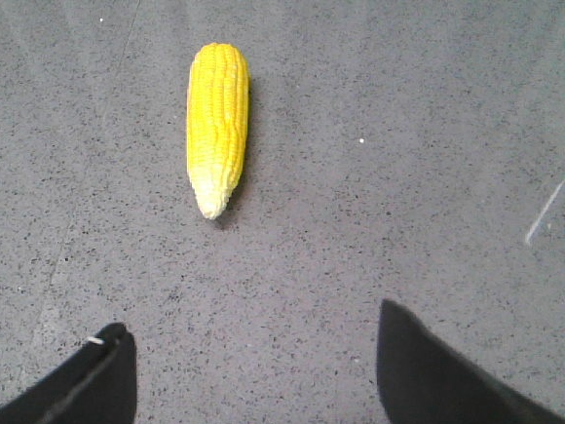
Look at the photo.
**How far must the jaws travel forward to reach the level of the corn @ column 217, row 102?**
Estimated 282 mm.

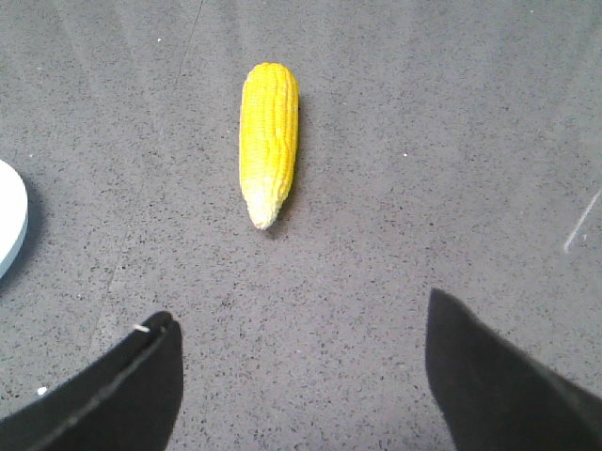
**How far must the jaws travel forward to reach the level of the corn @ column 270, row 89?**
Estimated 316 mm.

